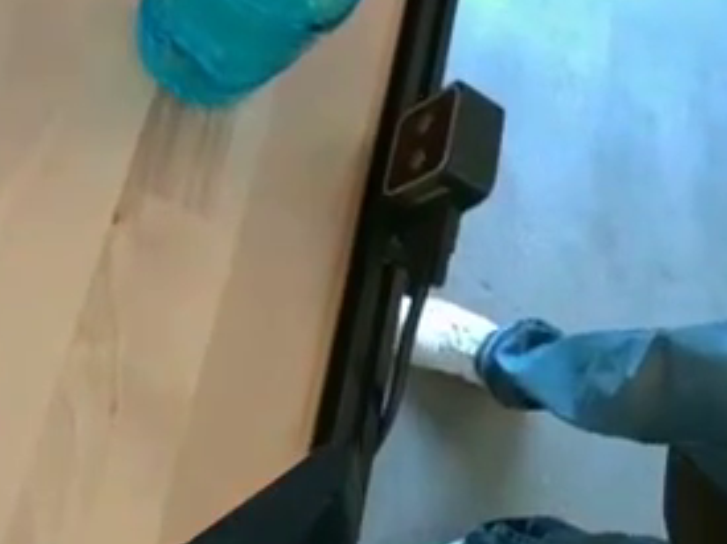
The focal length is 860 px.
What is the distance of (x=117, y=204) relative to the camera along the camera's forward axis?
12.90 inches

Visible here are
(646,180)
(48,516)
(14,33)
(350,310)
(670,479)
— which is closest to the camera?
(670,479)

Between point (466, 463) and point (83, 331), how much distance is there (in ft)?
3.672

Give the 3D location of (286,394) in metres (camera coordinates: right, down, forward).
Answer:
(-0.030, 0.049, 0.341)

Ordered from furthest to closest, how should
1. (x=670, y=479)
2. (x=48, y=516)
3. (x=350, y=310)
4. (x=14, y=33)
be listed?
(x=350, y=310)
(x=14, y=33)
(x=48, y=516)
(x=670, y=479)

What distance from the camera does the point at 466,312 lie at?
1341 mm

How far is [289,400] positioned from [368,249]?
76 mm

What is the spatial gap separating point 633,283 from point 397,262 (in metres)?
1.353

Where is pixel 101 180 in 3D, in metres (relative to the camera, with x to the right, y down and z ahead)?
(-0.096, -0.033, 0.327)

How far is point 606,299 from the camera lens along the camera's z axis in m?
1.584

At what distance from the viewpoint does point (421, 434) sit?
52.38 inches

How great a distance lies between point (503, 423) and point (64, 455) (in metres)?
1.186

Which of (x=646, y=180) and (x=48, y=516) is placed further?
(x=646, y=180)

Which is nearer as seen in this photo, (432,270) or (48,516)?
(48,516)

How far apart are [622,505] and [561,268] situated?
44.7cm

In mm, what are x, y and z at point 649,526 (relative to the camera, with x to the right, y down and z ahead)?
(530, 473, 1520)

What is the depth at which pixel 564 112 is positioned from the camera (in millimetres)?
1642

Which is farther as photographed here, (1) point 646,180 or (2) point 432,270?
(1) point 646,180

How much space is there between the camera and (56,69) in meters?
0.331

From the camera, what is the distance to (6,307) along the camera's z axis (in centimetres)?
29.8

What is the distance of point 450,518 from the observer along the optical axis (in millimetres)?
1313

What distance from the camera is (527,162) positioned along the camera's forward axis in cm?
155.7

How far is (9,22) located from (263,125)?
0.101 m
